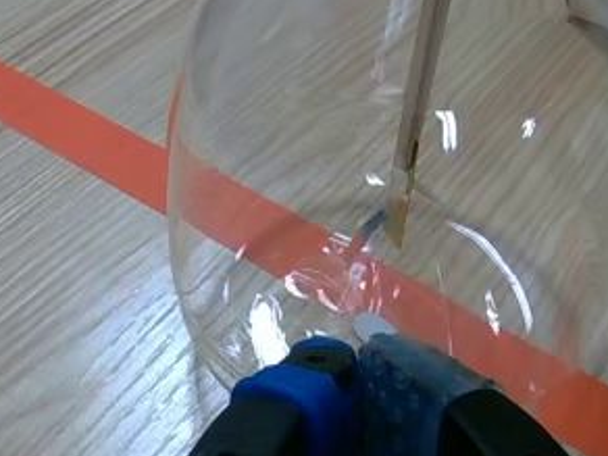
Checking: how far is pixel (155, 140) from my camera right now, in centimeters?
24.1
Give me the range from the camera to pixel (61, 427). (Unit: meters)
0.175
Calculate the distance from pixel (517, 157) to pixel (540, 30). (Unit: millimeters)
20
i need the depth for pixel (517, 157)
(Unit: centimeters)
13.7
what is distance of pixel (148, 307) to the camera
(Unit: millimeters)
198
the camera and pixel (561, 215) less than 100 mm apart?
no
